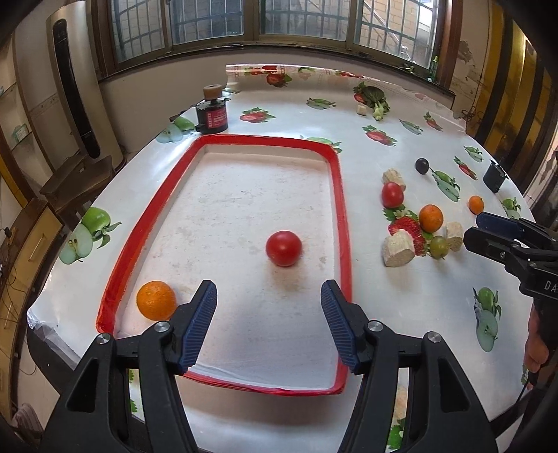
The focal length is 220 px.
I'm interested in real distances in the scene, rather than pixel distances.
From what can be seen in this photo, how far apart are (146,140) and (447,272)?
213.5 centimetres

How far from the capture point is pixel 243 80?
531 millimetres

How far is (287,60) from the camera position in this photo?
1.013 meters

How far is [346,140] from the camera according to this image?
35.8 cm

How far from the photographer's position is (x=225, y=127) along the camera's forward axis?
0.375 metres

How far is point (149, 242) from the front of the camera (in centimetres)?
20.8

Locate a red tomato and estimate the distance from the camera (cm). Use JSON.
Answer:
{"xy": [283, 248], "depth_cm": 18.2}

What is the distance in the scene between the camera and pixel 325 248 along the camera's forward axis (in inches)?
8.34

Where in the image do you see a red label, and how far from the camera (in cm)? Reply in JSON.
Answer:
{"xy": [211, 116], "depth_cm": 34.1}

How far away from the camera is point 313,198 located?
10.06 inches

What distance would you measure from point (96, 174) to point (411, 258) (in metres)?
1.224

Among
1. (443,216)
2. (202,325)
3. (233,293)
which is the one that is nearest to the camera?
(202,325)

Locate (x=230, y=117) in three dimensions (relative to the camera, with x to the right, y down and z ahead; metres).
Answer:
(-0.082, -0.243, 0.419)

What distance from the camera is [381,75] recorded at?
93.4 centimetres

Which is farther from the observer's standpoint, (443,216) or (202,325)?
(443,216)

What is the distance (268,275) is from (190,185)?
164 mm

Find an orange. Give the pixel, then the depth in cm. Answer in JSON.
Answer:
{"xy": [156, 300], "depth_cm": 14.6}

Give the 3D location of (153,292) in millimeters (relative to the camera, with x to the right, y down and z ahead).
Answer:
(-91, 51, 148)

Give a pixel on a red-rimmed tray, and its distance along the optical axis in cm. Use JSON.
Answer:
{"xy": [340, 208], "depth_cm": 21.8}

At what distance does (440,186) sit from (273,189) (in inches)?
12.17

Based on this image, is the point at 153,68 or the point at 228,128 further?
the point at 153,68
